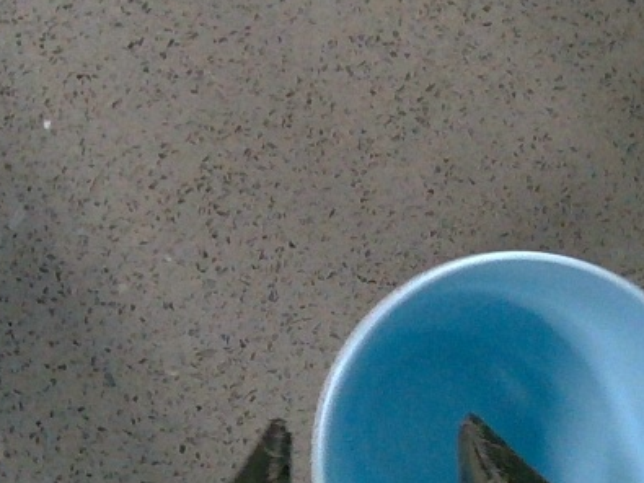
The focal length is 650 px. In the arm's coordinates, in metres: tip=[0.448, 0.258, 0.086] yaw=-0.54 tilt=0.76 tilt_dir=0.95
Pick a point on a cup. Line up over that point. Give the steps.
Cup: at (605, 447)
Going straight down, the gripper lands at: (341, 435)
Gap right in the image ≈ 0.067 m
Gap up in the image ≈ -0.002 m
Image right, in the arm's axes = (cos(yaw), sin(yaw)) = (cos(-0.54), sin(-0.54)) = (0.858, -0.514)
Image up, in the arm's axes = (-sin(yaw), cos(yaw)) = (0.514, 0.858)
Move = gap right × image right + gap up × image up = 0.067 × (0.858, -0.514) + (-0.002) × (0.514, 0.858) = (0.056, -0.036) m
Goal = tip + move = (0.448, 0.258) + (0.056, -0.036) = (0.504, 0.222) m
Length of the move = √(0.056² + (-0.036)²) = 0.067 m
Lined up already (within 0.02 m)? 0.067 ≥ 0.02, so no
